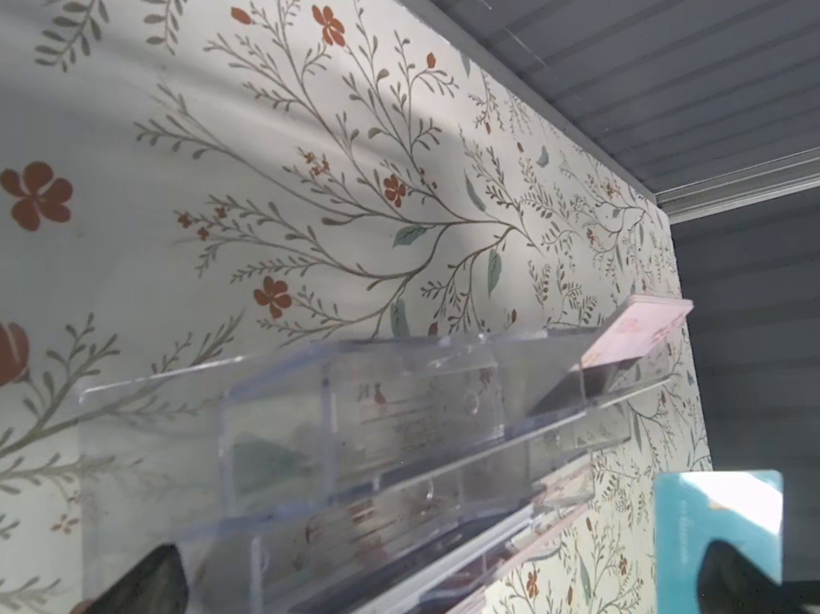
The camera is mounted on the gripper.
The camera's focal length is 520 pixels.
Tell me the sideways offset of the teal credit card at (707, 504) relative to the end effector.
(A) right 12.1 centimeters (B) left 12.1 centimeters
A

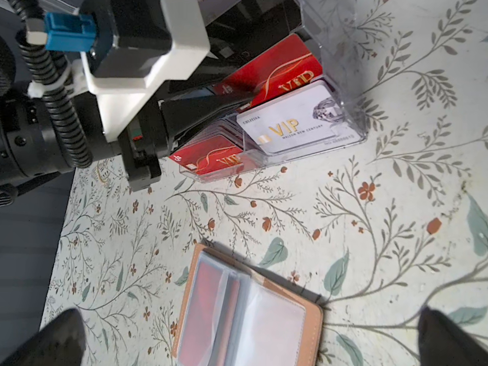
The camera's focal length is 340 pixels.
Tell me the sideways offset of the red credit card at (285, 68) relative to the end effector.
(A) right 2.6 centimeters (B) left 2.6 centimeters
A

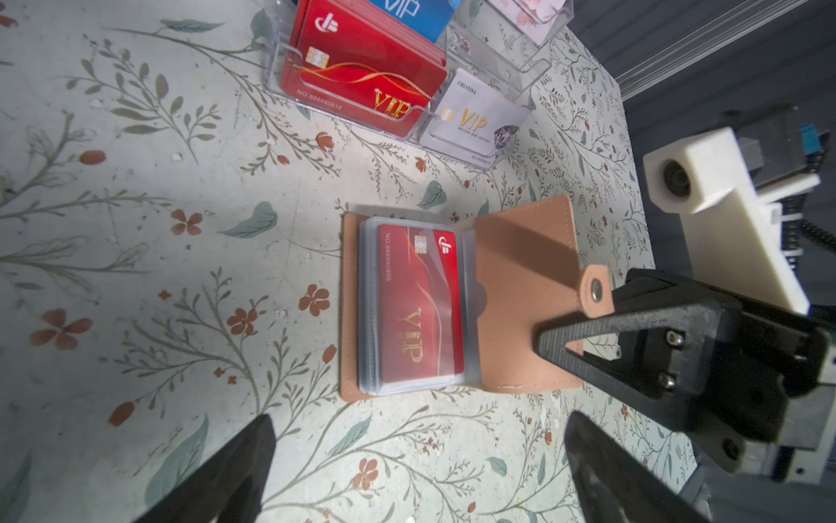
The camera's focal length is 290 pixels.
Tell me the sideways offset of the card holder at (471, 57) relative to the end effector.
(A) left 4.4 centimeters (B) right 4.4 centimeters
B

